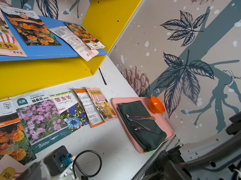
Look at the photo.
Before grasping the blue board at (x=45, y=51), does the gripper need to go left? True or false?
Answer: True
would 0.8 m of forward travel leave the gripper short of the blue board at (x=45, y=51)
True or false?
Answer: False
